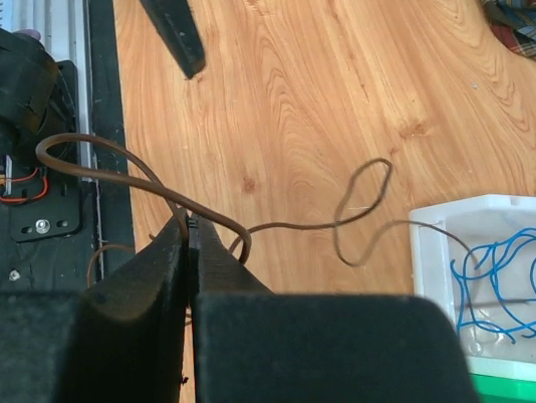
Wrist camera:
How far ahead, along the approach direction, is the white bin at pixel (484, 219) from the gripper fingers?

0.096m or so.

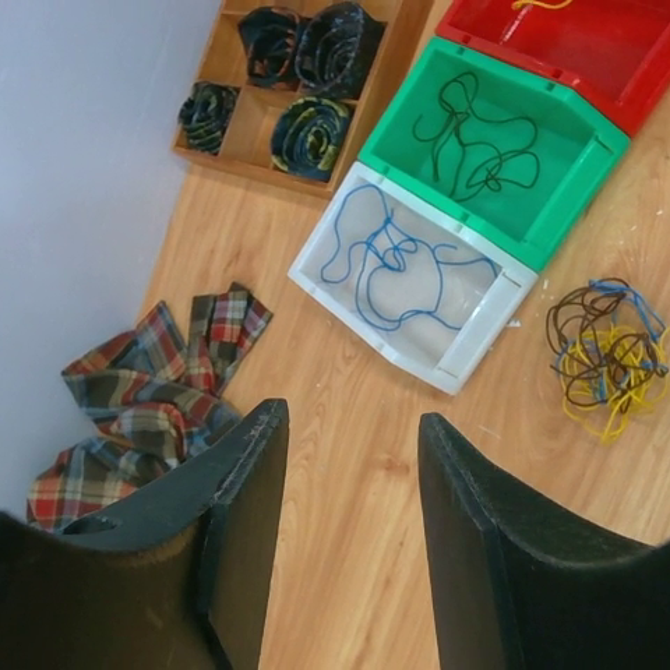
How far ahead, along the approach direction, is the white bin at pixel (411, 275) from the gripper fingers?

0.330m or so.

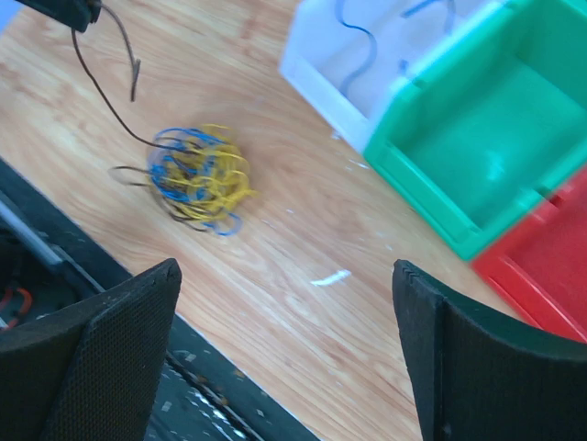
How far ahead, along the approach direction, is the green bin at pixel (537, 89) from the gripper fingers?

0.227m or so.

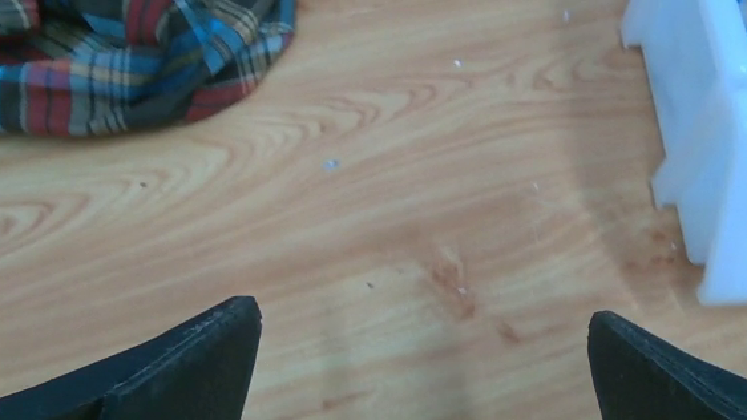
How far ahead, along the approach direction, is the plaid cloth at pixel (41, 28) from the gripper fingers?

0.170m or so.

